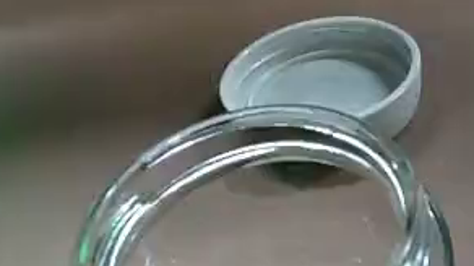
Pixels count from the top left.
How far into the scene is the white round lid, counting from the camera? 27.9 cm
